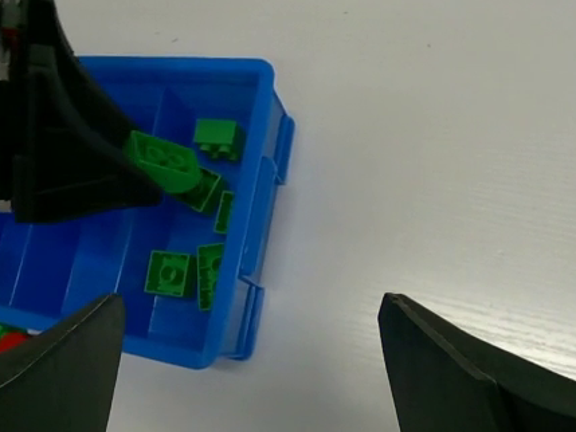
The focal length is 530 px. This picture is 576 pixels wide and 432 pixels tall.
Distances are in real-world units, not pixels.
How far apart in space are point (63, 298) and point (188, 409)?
0.456 ft

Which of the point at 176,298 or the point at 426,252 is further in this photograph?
the point at 176,298

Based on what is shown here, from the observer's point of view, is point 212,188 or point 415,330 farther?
point 212,188

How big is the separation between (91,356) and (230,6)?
406 mm

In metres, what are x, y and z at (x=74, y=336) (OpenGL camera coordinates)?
(-0.044, -0.025, -0.106)

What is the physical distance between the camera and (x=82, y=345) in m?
0.11

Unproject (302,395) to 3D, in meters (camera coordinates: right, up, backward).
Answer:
(0.010, -0.124, -0.364)

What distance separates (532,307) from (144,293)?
0.870 ft

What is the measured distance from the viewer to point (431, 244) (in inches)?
14.52

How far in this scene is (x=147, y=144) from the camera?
34.1 centimetres

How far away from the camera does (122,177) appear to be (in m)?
0.31

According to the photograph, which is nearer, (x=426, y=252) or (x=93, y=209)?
(x=93, y=209)

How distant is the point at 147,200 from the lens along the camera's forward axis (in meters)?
0.32

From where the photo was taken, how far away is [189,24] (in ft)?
1.53

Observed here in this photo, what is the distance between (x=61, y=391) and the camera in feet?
0.32

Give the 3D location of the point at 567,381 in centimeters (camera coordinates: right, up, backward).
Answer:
(4.5, -2.7, -8.7)

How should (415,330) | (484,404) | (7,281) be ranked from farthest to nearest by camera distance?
(7,281) > (415,330) > (484,404)

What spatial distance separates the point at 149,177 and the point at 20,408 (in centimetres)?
24.9

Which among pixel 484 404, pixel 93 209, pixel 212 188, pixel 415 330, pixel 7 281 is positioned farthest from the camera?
pixel 7 281

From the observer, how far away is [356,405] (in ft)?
1.16

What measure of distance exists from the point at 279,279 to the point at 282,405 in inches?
3.49

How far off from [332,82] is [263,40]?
0.240 ft

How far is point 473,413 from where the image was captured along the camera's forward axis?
0.290ft
